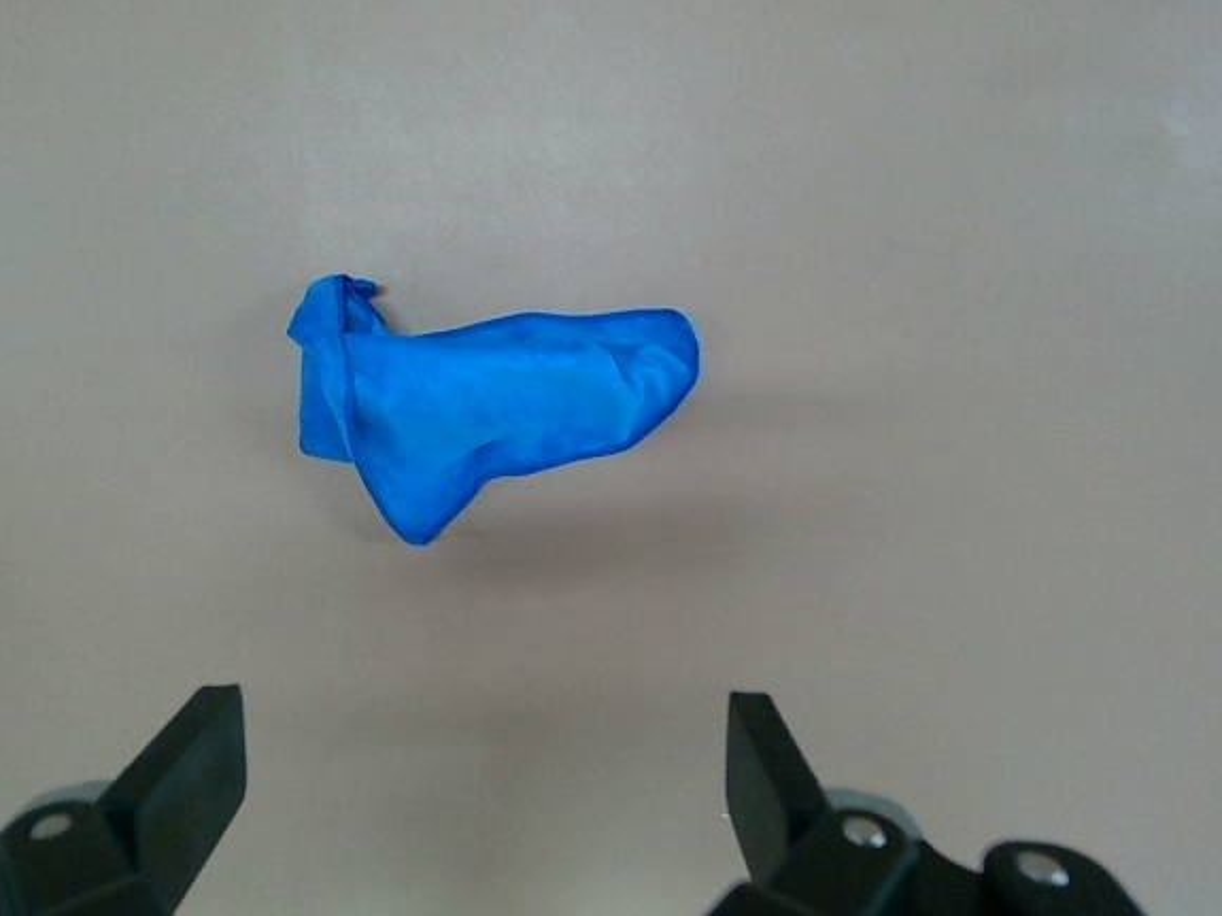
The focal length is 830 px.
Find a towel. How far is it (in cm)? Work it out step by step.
Position in the image: (436, 415)
Edges: (301, 401), (641, 437)
Apparent size = sqrt((641 - 301)**2 + (437 - 401)**2) = 342 px
True size ~ 21.7 cm
Distance from the camera = focal length * true size / apparent size = 830 * 21.7 / 342 = 52.7 cm
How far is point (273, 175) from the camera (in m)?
0.514
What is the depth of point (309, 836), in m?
0.588
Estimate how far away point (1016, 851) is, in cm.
9.9
